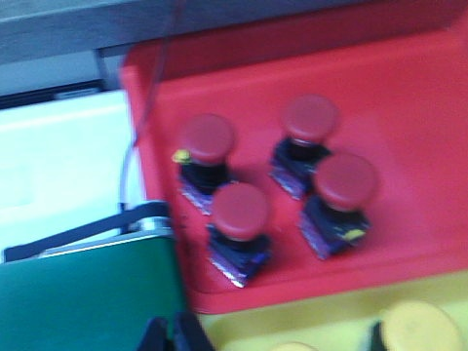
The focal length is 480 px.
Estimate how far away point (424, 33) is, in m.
0.436
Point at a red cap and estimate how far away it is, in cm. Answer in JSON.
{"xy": [241, 209], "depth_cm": 28.3}
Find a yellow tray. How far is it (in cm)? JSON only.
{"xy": [331, 324], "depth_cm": 31.9}
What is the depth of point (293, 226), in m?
0.360
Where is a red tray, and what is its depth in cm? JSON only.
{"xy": [399, 63], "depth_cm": 42.6}
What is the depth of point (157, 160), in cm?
37.1
